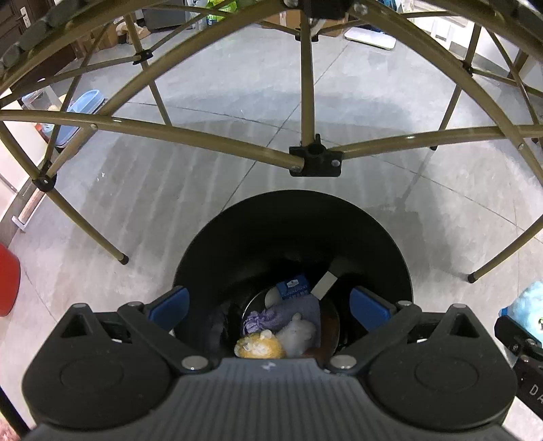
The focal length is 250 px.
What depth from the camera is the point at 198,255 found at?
24.5cm

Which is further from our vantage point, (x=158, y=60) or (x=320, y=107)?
(x=320, y=107)

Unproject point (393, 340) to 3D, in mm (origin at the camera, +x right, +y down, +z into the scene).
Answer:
(39, 36, 67)

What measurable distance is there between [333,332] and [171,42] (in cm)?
190.1

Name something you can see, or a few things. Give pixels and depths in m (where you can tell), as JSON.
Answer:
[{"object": "toy", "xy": [529, 305]}, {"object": "white crumpled wad", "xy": [299, 334], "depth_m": 0.355}, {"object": "blue packet", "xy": [292, 288], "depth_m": 0.421}, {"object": "black round bin", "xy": [291, 223], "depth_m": 0.296}, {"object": "purple pouch", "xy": [261, 321], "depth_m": 0.411}]

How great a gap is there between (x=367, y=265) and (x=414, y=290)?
279 millimetres

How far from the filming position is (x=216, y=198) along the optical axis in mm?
599

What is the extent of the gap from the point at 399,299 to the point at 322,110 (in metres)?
0.70

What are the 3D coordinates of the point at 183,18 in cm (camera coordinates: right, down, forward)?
(-68.6, -164.9, 140.7)

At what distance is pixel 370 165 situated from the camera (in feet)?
2.04

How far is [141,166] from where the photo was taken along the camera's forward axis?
0.68 metres

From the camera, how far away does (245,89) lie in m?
0.85

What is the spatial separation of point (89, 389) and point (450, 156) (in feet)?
2.92

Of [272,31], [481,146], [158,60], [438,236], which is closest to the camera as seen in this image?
[158,60]

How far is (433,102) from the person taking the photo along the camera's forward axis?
782 millimetres

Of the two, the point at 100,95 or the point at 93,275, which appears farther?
the point at 100,95

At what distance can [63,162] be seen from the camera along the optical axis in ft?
0.80

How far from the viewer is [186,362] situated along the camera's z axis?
0.192 ft
